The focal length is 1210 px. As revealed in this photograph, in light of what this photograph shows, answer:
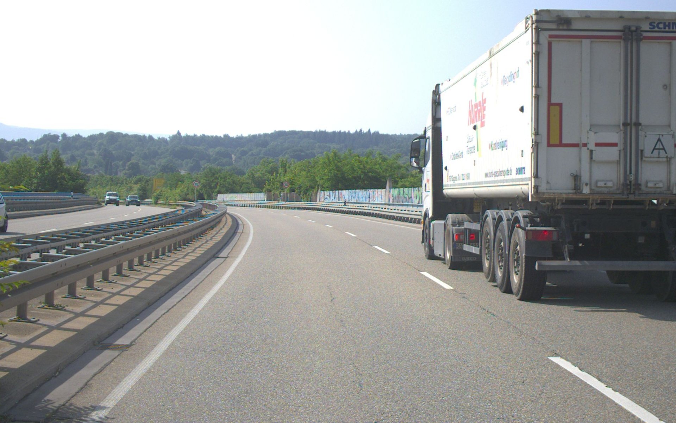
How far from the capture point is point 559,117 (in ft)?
47.8

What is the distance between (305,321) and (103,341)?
3.22 m

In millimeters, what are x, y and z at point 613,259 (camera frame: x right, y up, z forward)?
(3975, -746, 17279)

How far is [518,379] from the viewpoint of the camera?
9870 millimetres

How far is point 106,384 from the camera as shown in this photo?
31.1 ft

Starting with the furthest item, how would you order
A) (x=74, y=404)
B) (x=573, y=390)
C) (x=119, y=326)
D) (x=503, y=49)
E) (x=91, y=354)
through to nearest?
(x=503, y=49), (x=119, y=326), (x=91, y=354), (x=573, y=390), (x=74, y=404)

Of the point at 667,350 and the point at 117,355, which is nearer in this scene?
the point at 117,355

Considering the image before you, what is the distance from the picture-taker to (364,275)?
21864 millimetres

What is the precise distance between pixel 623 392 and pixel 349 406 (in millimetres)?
2288

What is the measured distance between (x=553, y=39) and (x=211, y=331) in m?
5.53

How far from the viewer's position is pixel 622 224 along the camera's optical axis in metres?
15.1

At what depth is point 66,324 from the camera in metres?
12.5

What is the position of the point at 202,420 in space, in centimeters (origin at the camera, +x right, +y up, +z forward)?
(-90, -142, 810)

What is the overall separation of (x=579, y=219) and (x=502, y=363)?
16.1 feet

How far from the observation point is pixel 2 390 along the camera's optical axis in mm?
8625

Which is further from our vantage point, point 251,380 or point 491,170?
point 491,170

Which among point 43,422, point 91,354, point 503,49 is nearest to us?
point 43,422

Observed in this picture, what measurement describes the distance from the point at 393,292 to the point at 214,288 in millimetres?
2738

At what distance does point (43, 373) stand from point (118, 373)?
2.40ft

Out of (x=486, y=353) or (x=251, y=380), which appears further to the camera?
(x=486, y=353)

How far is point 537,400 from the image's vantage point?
8.94 meters

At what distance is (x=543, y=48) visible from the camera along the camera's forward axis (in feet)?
50.7

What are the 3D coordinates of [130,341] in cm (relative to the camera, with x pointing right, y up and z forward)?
(-205, -133, 1205)
